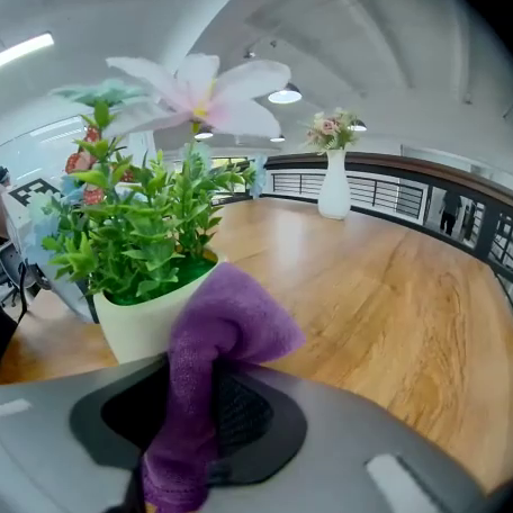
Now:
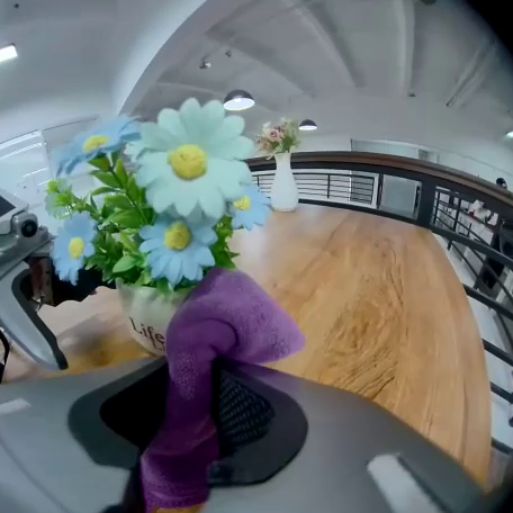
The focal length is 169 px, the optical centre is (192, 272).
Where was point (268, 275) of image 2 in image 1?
[311, 310]
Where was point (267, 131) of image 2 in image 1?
[319, 122]
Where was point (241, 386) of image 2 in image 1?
on the gripper
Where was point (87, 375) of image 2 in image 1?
on the gripper
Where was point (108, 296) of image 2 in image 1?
hidden
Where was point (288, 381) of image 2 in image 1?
on the gripper
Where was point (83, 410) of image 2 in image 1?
on the gripper
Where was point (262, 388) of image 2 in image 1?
on the gripper
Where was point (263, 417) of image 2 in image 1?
on the gripper
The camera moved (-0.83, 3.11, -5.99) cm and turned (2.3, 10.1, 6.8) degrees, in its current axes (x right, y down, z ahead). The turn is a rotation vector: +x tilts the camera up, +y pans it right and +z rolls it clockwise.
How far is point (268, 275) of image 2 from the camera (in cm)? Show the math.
Match in image 1: (311, 310)
Lens distortion: too large to triangulate
Depth ≈ 24.1 cm
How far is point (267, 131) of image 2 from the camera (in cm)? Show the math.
Match in image 1: (319, 122)
Lens distortion: too large to triangulate
Depth ≈ 40.9 cm
